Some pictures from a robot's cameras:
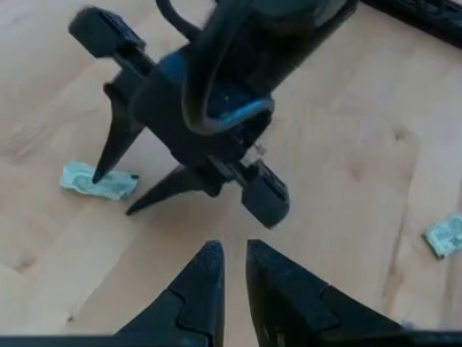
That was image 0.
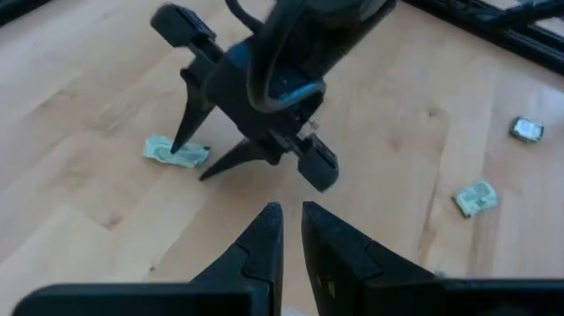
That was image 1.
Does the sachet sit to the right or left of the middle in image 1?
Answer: Left.
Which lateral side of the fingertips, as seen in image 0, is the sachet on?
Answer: Left.
